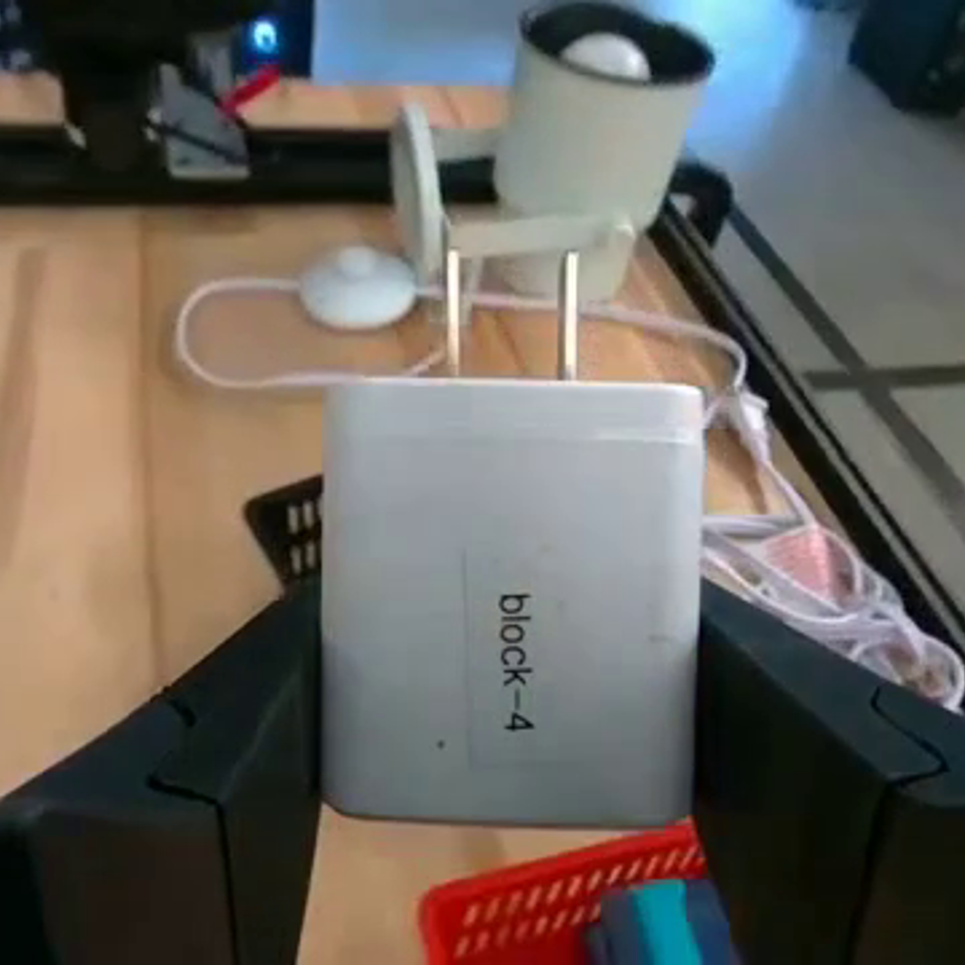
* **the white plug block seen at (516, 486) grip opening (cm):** 3.8
